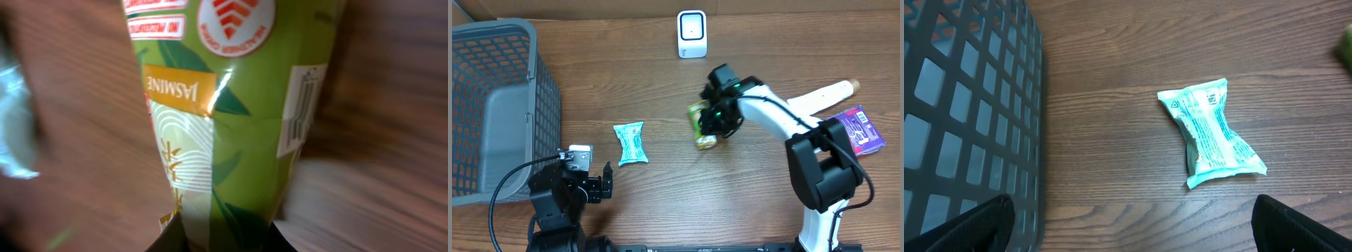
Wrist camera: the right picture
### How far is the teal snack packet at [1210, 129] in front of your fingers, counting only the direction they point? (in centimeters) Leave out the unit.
15

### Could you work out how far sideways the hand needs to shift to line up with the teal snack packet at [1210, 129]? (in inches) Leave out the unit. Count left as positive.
-4

